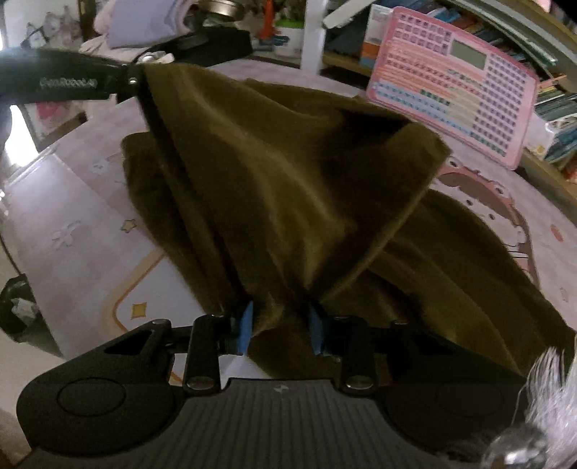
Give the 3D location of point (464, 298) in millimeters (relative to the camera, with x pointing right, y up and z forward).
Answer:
(139, -43, 163)

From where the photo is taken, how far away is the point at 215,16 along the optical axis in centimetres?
51.4

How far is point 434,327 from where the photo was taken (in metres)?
0.152

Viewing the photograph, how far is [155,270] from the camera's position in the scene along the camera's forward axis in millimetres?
186

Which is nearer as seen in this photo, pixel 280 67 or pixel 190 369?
pixel 190 369

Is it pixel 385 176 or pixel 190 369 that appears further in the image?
pixel 385 176

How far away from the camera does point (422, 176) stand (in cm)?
16.3

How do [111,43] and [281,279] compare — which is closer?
[281,279]

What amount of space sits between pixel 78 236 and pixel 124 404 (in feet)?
0.720

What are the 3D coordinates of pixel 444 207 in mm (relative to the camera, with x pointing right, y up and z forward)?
(150, 29, 210)

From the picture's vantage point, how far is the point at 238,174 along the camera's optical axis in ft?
0.481

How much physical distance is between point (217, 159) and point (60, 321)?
0.562 ft

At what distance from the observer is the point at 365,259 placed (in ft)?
0.537

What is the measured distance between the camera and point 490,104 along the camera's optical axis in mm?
317

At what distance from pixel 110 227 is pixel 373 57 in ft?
1.712

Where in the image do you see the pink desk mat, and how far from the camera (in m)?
(83, 231), 0.203 m

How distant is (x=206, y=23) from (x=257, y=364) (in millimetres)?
806

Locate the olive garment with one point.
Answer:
(288, 173)

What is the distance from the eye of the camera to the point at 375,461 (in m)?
0.032
